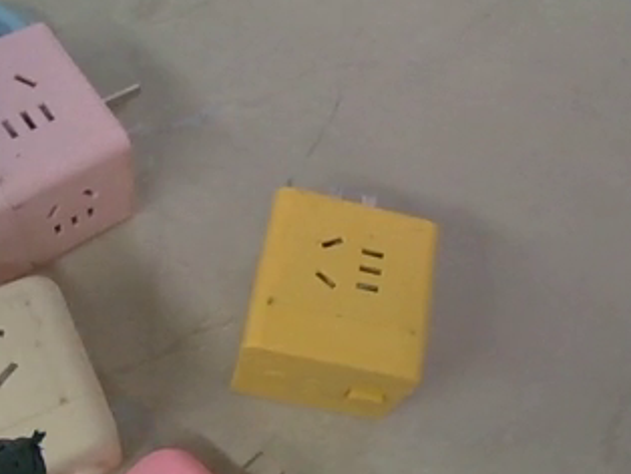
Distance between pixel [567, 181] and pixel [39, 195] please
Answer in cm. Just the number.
23.6

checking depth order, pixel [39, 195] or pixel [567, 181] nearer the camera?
pixel [39, 195]

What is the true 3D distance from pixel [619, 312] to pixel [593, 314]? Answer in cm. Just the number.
1.3

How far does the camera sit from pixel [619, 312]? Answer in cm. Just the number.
34.3

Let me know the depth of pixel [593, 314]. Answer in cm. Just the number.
34.1

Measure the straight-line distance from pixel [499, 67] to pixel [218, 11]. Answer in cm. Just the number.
14.2

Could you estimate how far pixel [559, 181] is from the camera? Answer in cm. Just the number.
36.9

